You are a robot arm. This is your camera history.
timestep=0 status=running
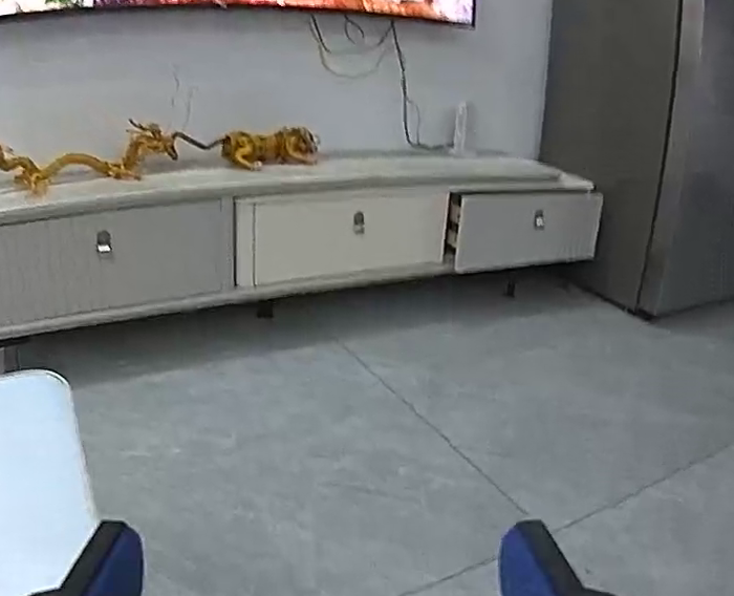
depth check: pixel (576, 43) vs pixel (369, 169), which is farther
pixel (576, 43)
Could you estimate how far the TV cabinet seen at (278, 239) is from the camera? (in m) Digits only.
1.55
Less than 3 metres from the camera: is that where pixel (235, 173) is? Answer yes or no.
yes
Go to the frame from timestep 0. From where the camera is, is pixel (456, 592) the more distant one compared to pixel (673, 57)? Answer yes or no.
no
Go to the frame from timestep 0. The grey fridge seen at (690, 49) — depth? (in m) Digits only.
1.62
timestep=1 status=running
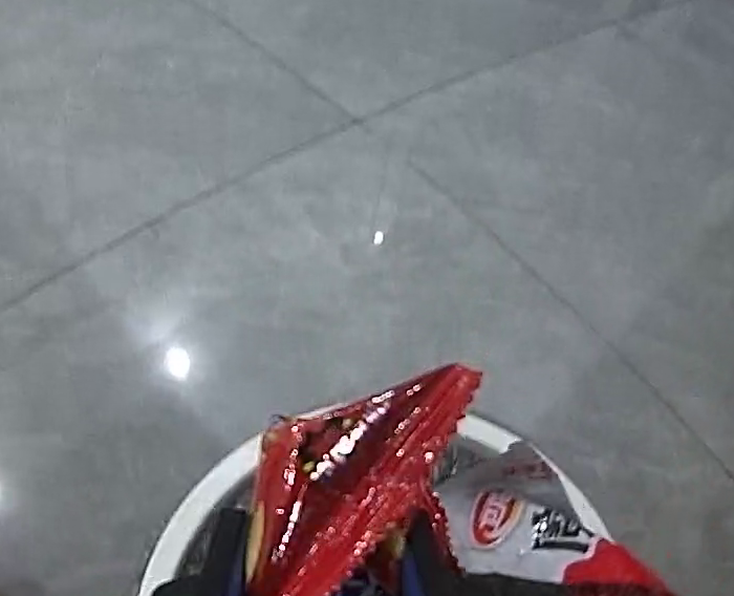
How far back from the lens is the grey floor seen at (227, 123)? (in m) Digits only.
0.82
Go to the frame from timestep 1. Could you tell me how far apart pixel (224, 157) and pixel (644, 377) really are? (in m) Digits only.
0.57
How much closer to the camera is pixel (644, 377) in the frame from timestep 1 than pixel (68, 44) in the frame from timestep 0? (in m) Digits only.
0.66
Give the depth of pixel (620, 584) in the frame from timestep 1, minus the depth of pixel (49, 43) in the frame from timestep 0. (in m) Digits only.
-1.20
